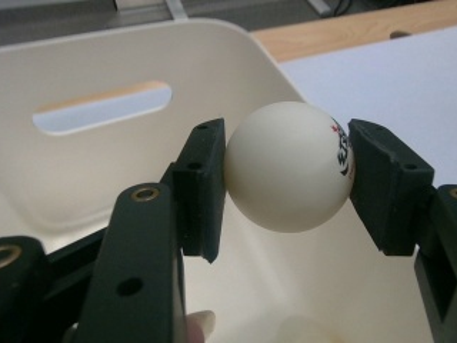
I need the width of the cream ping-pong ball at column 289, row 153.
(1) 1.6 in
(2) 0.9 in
1
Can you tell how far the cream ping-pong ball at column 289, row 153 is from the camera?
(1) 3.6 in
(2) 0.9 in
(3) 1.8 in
1
